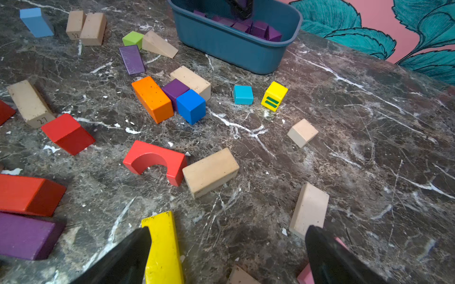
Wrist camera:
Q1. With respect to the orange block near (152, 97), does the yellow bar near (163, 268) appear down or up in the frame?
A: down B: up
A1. A

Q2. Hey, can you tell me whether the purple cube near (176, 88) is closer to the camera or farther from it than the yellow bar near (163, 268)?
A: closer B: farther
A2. B

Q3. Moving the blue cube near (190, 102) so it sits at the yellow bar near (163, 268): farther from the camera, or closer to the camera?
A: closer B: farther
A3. A

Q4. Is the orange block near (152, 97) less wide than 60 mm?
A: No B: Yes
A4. B

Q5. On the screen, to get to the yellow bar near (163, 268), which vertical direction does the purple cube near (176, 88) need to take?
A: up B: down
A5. B

